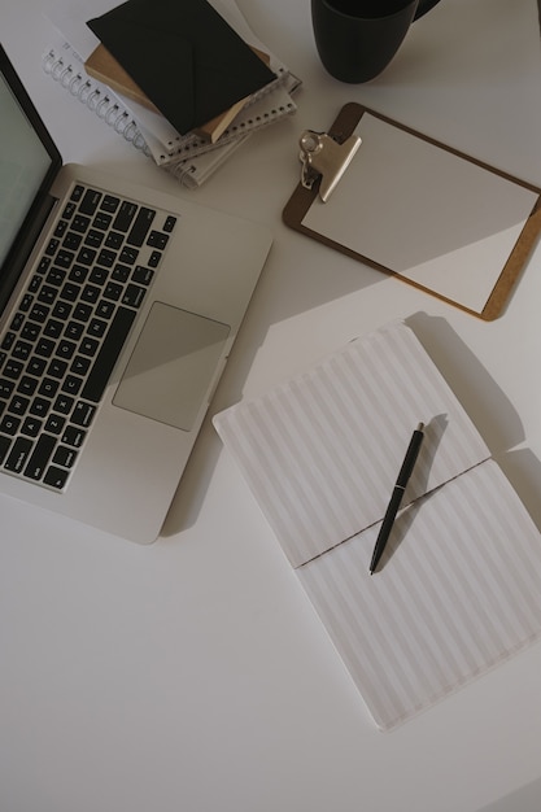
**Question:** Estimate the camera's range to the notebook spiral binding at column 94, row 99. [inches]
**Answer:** About 43.7 in from the camera.

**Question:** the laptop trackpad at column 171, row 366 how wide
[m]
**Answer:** Approximately 0.106 m.

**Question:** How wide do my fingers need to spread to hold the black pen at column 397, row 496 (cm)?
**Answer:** Maybe 0.8 cm.

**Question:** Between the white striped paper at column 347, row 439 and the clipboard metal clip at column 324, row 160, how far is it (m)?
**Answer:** Estimated: 0.271 m.

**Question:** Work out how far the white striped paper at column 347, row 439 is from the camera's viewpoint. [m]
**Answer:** It's about 1.049 m away.

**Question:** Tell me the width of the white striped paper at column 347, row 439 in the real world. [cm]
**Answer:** Around 20.1 cm across.

